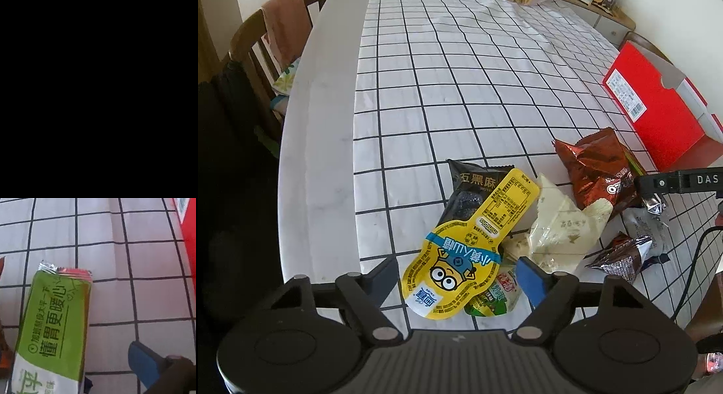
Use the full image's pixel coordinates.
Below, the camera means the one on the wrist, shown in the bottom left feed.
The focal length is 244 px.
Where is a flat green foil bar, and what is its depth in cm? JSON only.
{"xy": [54, 337], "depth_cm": 15.6}
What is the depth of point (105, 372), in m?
0.172
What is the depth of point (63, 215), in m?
0.245
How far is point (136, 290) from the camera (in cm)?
19.6
